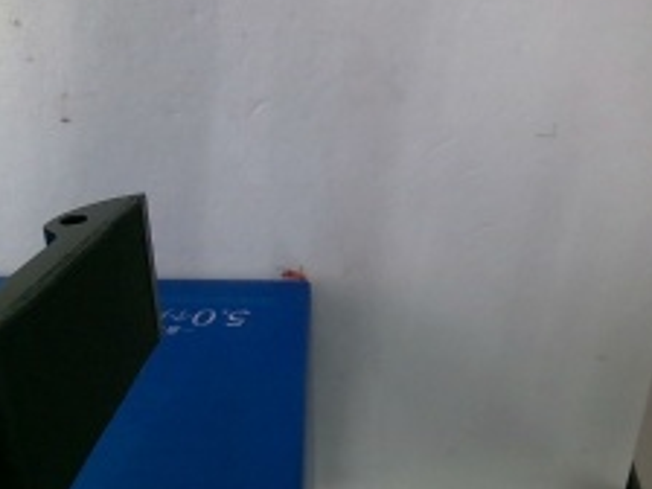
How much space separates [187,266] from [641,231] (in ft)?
0.542

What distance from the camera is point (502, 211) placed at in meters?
0.221

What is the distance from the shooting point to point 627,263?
0.751 ft

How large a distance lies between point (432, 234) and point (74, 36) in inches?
5.25

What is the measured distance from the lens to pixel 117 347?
0.093 meters

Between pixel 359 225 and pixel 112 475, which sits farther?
pixel 359 225

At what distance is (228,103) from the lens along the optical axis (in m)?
0.207

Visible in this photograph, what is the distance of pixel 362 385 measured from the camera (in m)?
0.249

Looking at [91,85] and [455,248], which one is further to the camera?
[455,248]

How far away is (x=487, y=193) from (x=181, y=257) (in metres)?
0.110

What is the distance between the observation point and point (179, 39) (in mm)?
199

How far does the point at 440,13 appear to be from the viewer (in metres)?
0.195

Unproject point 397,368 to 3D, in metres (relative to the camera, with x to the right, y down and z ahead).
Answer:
(0.028, 0.048, 0.246)

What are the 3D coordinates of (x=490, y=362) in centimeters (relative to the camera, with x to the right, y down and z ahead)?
(6.5, 4.6, 24.5)

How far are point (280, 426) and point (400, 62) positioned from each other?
0.384 ft

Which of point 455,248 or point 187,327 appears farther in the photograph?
point 455,248

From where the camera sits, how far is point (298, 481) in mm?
146

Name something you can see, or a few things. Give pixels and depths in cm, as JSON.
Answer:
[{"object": "box", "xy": [213, 443], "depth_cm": 15.5}, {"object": "white sheet", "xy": [417, 80], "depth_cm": 20.3}]
